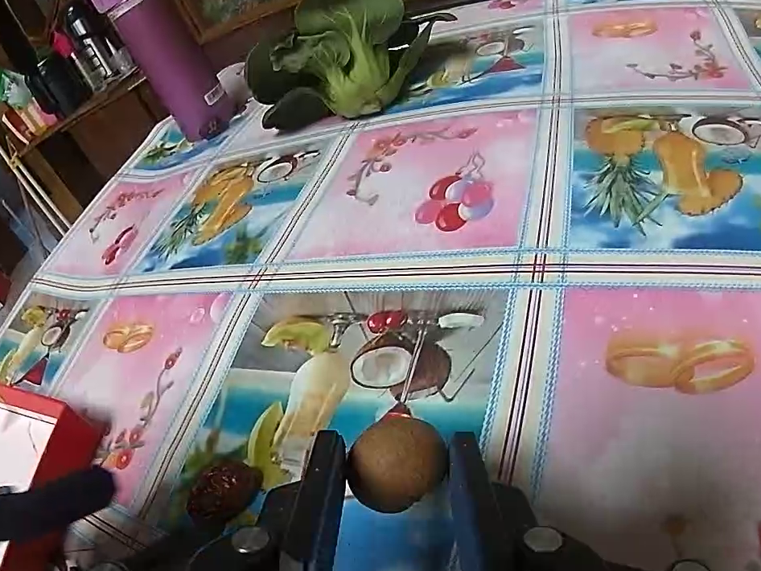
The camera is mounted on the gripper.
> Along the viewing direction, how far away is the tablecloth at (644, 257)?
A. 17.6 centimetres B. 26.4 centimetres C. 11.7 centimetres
A
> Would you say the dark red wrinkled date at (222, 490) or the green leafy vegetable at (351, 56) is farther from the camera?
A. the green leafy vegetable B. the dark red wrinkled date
A
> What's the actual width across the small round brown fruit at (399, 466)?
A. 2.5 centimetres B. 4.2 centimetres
A
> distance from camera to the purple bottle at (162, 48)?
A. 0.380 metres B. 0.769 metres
A
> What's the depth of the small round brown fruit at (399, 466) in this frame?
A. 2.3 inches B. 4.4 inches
B
